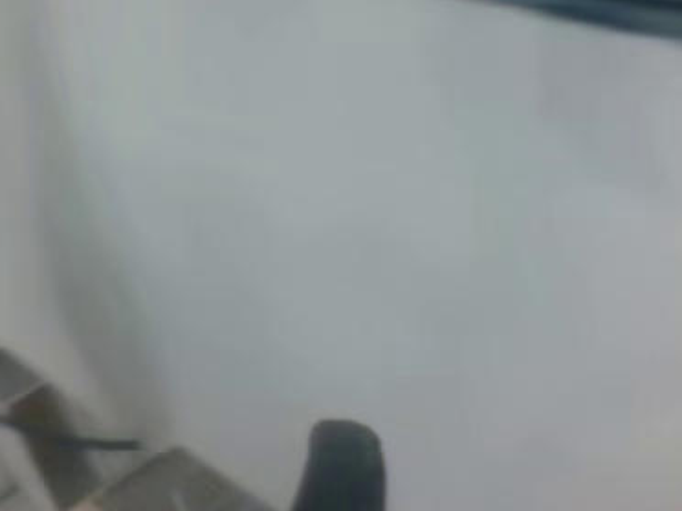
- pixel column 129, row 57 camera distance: 390 mm
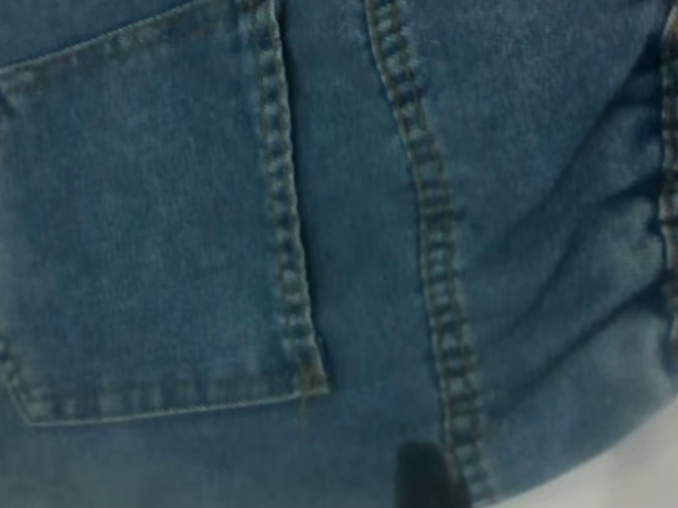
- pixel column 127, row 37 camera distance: 267 mm
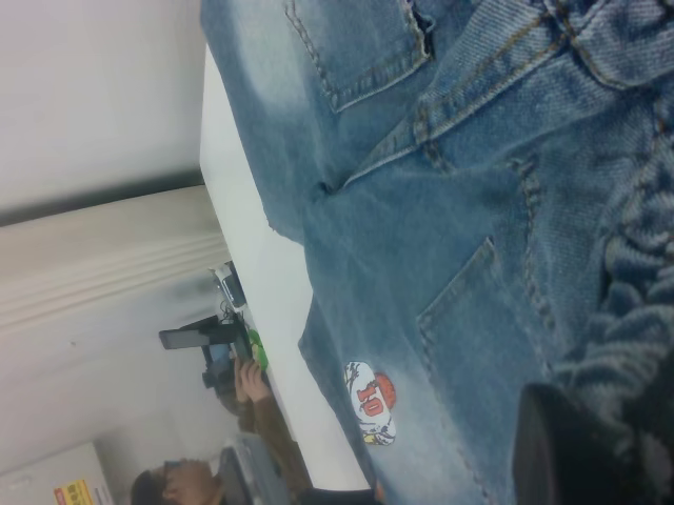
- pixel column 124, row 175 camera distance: 1043 mm
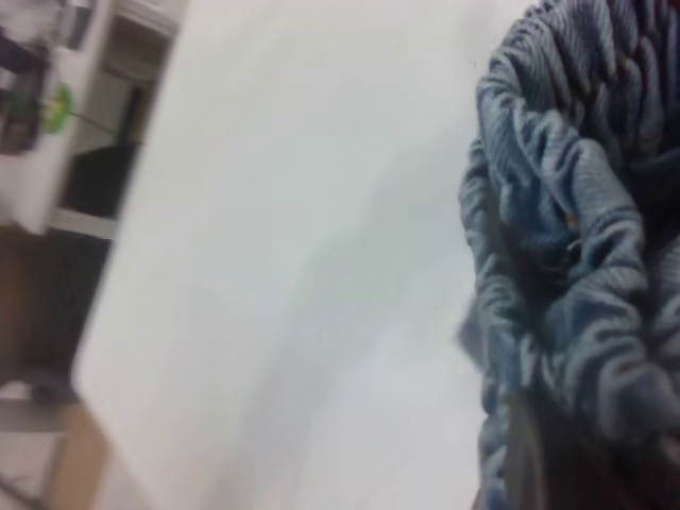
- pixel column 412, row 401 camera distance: 345 mm
